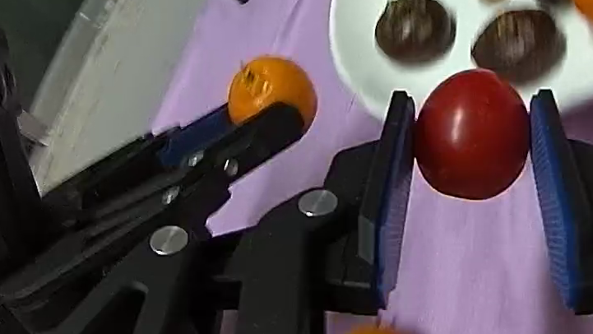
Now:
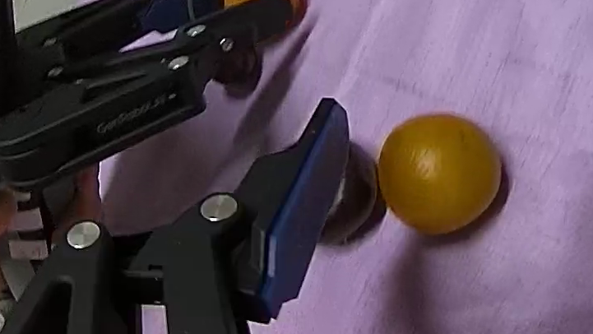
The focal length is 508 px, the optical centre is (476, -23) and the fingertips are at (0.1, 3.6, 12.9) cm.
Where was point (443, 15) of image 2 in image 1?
[442, 274]
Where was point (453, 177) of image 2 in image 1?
out of view
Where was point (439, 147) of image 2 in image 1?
out of view
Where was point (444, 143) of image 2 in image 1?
out of view
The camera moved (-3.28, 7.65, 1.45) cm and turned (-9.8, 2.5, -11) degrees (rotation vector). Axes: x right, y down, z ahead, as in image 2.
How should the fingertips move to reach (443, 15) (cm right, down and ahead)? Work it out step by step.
Match in image 1: (442, 274)
Lens distortion: too large to triangulate
Estimated depth: about 20.1 cm
Right of the camera = (x - centre x) * depth / focal length = (443 - 476) * 20.1 / 508 = -1.3 cm
Down from the camera = (y - centre y) * depth / focal length = (15 - (-23)) * 20.1 / 508 = 1.5 cm
From the fingertips = (right, down, depth) - fingertips = (-1.3, 1.5, 20.1) - (0.1, 3.6, 12.9) = (-1.4, -2.1, 7.2) cm
Would the fingertips close on that exact spot? no
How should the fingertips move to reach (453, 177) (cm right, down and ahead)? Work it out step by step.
Match in image 1: out of view, so can't triangulate
Estimated depth: about 13.0 cm
Right of the camera: about -0.6 cm
Down from the camera: about 5.4 cm
From the fingertips = (right, down, depth) - fingertips = (-0.6, 5.4, 13.0) - (0.1, 3.6, 12.9) = (-0.7, 1.8, 0.1) cm
Would the fingertips close on that exact spot? maybe
